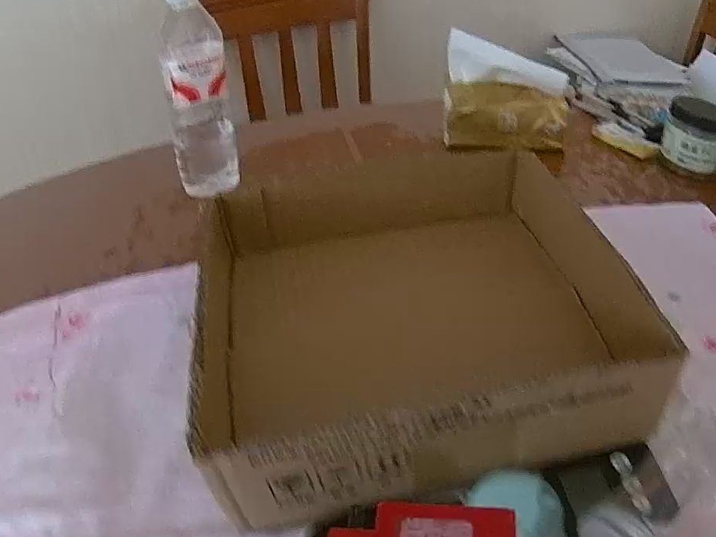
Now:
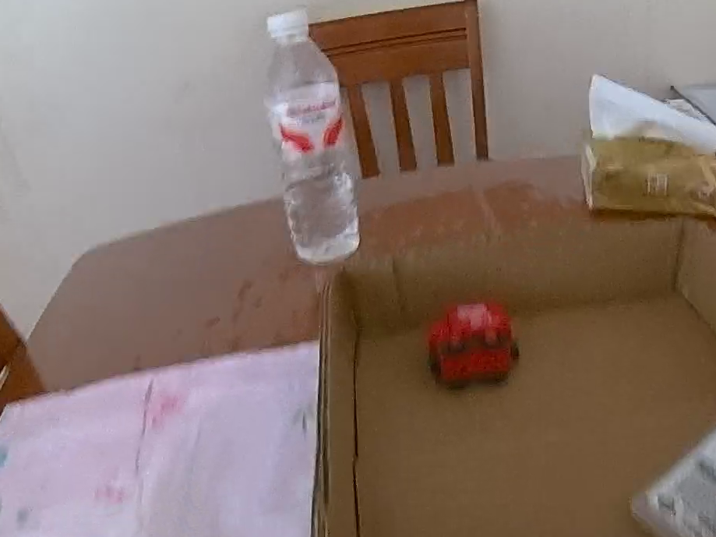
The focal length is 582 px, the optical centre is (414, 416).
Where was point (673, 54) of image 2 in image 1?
[558, 5]
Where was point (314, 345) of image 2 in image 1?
[196, 263]
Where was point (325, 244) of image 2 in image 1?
[208, 180]
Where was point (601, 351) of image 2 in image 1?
[438, 259]
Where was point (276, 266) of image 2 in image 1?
[166, 201]
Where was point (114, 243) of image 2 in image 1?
[21, 190]
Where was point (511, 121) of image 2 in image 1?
[394, 67]
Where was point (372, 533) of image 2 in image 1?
[242, 403]
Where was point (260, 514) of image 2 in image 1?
[153, 399]
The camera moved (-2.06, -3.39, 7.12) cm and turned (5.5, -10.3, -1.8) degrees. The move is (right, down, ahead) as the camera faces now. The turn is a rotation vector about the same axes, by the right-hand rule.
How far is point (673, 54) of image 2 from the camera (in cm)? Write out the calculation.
In image 1: (558, 5)
Lens distortion: too large to triangulate
Depth ≈ 107.5 cm
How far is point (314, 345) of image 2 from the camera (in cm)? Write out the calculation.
In image 1: (196, 263)
Lens distortion: too large to triangulate
Depth ≈ 40.4 cm
